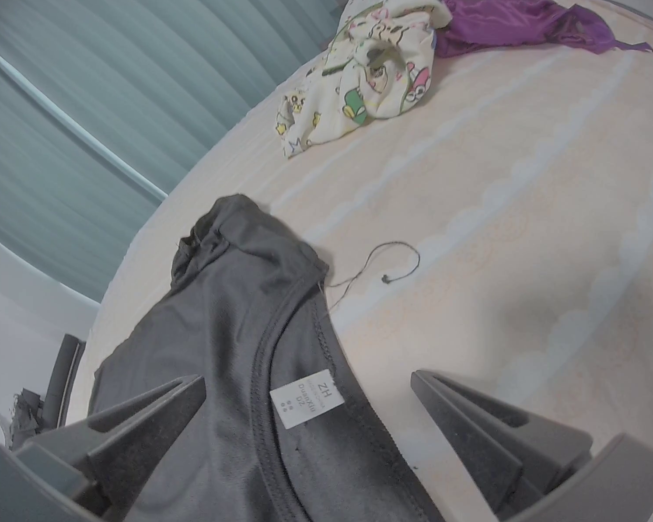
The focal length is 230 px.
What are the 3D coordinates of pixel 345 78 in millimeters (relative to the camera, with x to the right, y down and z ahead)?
(25, -197, 208)

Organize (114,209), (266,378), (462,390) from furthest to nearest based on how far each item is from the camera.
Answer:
(114,209), (266,378), (462,390)

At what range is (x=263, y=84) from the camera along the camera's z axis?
1.127 meters

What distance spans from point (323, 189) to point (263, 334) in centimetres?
13.9

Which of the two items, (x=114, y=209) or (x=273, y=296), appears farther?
(x=114, y=209)

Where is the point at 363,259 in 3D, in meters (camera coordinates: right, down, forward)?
(0.023, -0.001, 0.144)

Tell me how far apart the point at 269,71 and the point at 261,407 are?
1586 mm

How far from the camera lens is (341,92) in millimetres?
217

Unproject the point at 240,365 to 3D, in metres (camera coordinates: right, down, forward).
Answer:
(-0.058, 0.072, 0.139)

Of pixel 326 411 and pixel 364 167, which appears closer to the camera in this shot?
pixel 326 411

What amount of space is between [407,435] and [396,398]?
0.056 ft

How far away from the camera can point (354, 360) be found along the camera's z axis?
112 millimetres

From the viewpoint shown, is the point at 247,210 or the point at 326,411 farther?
the point at 247,210

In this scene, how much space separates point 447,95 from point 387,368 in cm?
25.4

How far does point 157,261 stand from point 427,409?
0.567m

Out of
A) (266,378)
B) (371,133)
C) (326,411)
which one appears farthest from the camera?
(371,133)

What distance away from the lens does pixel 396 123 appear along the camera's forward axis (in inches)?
8.09

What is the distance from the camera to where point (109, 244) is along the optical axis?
4.531 ft

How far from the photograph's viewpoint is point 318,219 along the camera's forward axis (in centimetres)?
18.9

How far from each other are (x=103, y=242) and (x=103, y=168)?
0.665m

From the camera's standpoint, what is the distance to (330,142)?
0.838ft

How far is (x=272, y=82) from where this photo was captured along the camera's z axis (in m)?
1.139

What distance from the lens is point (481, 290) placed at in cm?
9.7
